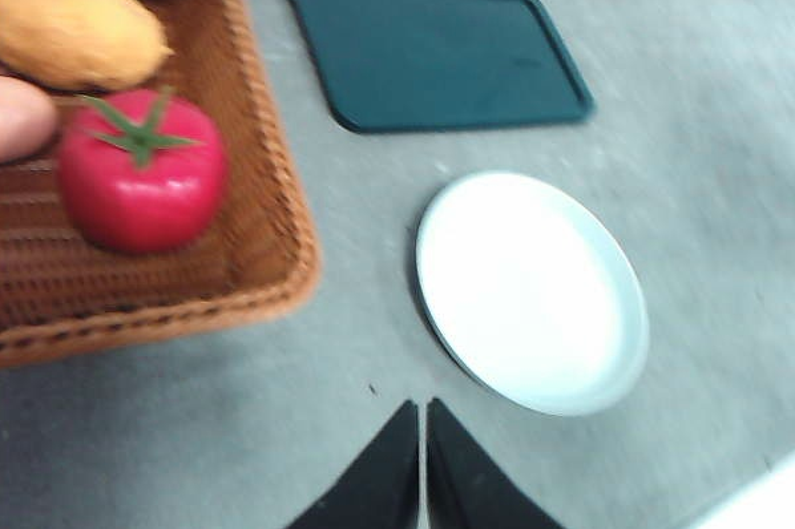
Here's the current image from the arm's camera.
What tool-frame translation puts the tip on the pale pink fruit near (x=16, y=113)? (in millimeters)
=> Move 203mm left, 39mm up and 205mm forward.
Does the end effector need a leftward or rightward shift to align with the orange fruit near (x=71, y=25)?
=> My answer: left.
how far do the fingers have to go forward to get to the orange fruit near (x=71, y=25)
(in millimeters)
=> It's 234mm.
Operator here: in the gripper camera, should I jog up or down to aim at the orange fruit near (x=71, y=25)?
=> Up.
